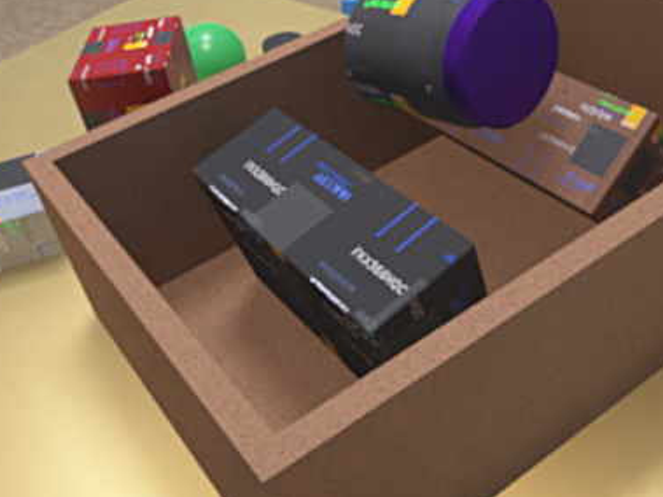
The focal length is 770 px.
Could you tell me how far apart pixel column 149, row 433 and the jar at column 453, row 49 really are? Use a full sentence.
From pixel column 149, row 433 to the jar at column 453, row 49 it is 25.8 cm.

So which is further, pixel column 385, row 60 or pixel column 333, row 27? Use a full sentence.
As for pixel column 385, row 60 and pixel column 333, row 27, the farther away is pixel column 333, row 27.

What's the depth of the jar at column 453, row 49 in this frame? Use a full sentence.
The depth of the jar at column 453, row 49 is 37.9 cm.

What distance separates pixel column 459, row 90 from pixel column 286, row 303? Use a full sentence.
The distance separating pixel column 459, row 90 and pixel column 286, row 303 is roughly 16.6 cm.

